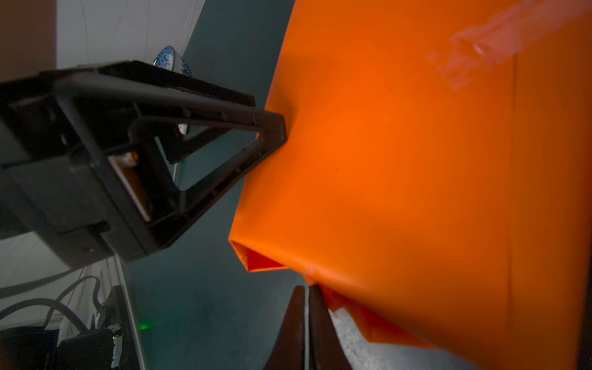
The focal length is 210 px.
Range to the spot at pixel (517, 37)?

It's about 7.7 cm away.

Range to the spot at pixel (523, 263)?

It's about 6.4 cm away.

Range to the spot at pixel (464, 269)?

It's about 7.0 cm away.

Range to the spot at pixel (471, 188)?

It's about 7.4 cm away.

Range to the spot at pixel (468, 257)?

It's about 7.0 cm away.

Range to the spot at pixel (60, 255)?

It's about 8.4 cm away.

